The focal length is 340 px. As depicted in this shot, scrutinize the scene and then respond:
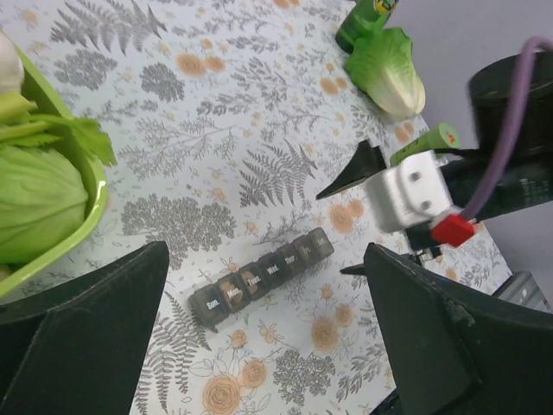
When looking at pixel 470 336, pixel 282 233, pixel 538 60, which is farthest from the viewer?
pixel 282 233

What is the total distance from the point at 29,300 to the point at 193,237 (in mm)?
306

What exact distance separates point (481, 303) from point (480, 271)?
0.658 m

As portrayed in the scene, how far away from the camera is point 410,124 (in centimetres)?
70.9

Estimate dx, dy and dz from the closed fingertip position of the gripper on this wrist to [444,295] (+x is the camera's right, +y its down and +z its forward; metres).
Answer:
(0.047, 0.004, -0.062)

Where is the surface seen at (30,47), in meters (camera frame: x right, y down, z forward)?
(-0.272, -0.186, 0.381)

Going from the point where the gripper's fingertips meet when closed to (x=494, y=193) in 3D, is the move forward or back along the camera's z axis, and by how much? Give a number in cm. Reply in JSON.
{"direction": "forward", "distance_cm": 11.6}

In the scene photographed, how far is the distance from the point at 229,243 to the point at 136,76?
0.246 meters

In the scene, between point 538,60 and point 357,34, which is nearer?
point 538,60

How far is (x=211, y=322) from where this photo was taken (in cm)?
34.8

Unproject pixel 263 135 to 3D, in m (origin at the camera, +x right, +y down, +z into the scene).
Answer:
(-0.008, -0.111, 0.500)

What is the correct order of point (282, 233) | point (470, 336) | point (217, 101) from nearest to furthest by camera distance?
point (470, 336)
point (282, 233)
point (217, 101)

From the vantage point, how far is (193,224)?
1.295 ft

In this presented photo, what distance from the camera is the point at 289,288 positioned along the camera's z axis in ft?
1.390

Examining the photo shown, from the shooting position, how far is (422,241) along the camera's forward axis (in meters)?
0.260

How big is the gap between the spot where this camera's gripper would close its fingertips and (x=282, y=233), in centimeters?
30.2

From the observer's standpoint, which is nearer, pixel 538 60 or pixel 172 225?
pixel 538 60

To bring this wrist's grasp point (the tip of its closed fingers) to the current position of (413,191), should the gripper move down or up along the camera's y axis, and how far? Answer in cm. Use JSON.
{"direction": "up", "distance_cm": 3.0}

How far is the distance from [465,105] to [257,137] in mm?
490

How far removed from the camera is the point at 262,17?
0.605 meters

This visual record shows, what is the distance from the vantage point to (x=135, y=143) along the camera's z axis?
398mm

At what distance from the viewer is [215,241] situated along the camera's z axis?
0.400 meters

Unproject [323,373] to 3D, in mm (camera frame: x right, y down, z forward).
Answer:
(64, 193, 401)

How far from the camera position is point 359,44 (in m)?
0.646

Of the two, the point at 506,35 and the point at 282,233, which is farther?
the point at 506,35

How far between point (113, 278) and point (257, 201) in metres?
0.351

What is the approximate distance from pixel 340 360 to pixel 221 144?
1.037ft
